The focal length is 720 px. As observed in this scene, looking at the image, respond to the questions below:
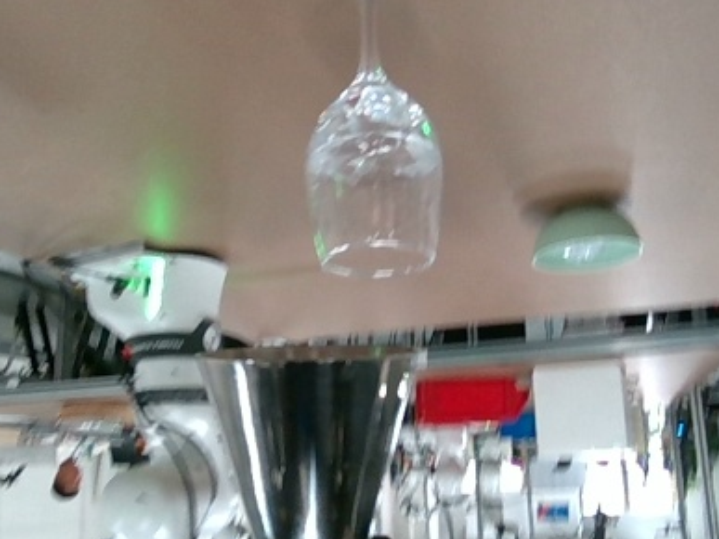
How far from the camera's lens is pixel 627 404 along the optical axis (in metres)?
2.22

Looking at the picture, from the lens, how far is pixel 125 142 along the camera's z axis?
0.67 m

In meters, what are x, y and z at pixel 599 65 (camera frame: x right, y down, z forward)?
(0.189, -0.160, 0.581)

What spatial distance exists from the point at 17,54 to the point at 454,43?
318 millimetres

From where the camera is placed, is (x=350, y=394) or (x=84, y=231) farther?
(x=84, y=231)

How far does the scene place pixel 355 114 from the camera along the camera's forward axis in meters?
0.40

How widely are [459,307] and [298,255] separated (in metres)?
0.47

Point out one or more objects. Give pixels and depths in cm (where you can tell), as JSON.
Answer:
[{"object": "tapered metal cup", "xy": [311, 473], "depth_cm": 12.6}, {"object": "glass", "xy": [374, 175]}]

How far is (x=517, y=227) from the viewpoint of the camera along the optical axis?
0.95 metres

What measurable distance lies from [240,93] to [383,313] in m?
0.86

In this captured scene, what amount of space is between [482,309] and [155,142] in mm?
877

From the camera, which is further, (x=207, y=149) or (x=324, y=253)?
(x=207, y=149)

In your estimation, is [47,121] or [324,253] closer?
[324,253]

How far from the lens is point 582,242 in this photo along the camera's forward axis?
0.85 metres

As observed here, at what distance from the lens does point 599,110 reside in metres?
0.65

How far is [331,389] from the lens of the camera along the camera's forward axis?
0.408 feet

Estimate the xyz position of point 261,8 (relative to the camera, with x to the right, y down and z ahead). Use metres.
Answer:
(-0.066, -0.174, 0.497)

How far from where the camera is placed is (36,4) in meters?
0.48
